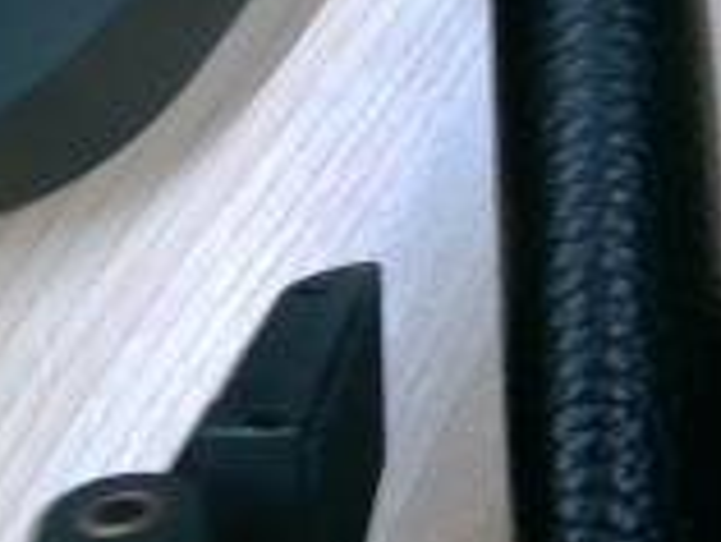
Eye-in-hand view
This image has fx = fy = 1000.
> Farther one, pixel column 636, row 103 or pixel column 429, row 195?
The farther one is pixel column 429, row 195.
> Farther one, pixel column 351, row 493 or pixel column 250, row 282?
The farther one is pixel column 250, row 282.
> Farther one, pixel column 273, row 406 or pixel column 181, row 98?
The farther one is pixel column 181, row 98.
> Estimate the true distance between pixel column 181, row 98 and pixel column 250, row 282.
Around 42 mm, point to point.
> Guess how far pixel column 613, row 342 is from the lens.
Close to 87 mm.
